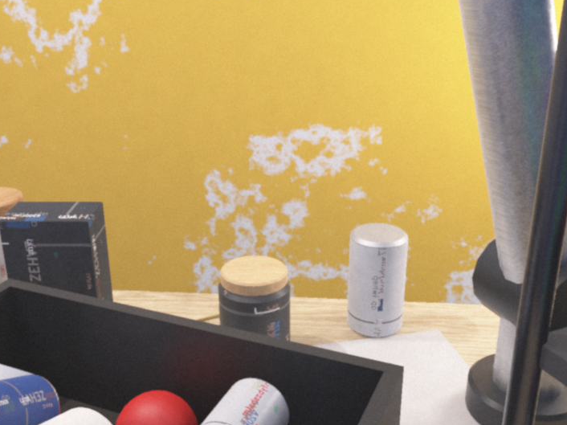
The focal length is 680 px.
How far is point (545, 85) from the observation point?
0.50 metres

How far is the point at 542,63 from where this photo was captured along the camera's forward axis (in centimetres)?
49.5

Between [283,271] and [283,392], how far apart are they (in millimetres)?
175

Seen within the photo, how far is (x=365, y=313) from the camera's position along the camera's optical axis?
78.6cm

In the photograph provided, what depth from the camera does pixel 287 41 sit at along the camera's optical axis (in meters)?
1.04

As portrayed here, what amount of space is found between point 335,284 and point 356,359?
64.4 centimetres

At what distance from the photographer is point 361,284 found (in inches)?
30.60

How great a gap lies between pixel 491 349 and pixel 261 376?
0.32m

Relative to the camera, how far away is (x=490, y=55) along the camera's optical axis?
498 mm

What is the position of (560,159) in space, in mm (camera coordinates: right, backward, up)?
(165, -405, 31)

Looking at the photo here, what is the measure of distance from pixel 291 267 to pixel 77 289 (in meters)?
0.50

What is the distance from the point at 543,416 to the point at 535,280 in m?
0.23

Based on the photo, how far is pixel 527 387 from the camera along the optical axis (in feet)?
1.52

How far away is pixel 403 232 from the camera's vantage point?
78.1 cm

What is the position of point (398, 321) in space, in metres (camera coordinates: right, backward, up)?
(0.135, -0.799, -0.128)

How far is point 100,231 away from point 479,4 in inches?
18.81

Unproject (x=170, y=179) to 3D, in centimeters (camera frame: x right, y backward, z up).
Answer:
(-18.9, -114.4, 5.5)

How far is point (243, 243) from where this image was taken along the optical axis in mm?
1175
